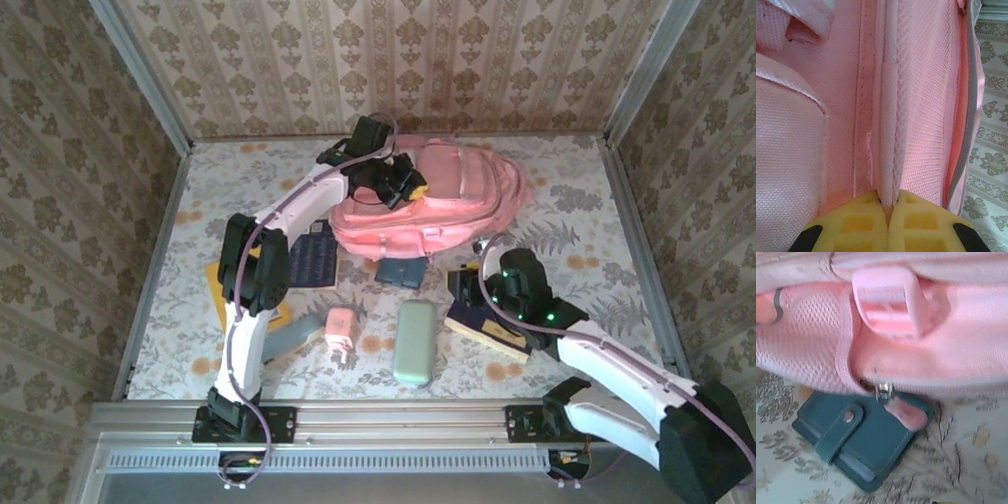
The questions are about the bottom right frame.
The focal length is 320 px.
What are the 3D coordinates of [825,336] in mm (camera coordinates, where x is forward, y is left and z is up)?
(176, 31, 23)

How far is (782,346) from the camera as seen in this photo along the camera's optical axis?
18.5cm

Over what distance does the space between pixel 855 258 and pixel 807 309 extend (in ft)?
0.17

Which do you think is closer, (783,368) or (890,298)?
(890,298)

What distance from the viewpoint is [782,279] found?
19.6 centimetres

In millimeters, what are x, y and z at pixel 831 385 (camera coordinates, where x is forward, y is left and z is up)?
(172, 28, -4)

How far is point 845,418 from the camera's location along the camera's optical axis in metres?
0.25

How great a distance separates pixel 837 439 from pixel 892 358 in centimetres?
11.5

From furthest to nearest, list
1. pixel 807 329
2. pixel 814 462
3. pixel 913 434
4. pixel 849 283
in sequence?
pixel 814 462 > pixel 913 434 > pixel 807 329 > pixel 849 283

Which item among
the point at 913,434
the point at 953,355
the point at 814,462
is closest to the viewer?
the point at 953,355

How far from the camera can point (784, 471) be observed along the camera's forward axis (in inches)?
10.48

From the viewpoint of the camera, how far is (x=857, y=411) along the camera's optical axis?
0.828 feet

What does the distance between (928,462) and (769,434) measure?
0.16 meters

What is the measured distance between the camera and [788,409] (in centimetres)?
30.4

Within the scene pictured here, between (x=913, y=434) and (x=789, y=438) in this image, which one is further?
(x=789, y=438)

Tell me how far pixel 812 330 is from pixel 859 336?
34mm

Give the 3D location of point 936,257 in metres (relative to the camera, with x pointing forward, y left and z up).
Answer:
(0.130, -0.022, 0.048)

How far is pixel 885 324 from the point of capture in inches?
6.01

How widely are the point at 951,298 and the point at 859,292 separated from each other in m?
0.04

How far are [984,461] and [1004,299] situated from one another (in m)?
0.13

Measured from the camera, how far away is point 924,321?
14.3 centimetres

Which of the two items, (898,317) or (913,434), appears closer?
(898,317)

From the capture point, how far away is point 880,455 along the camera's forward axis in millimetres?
230
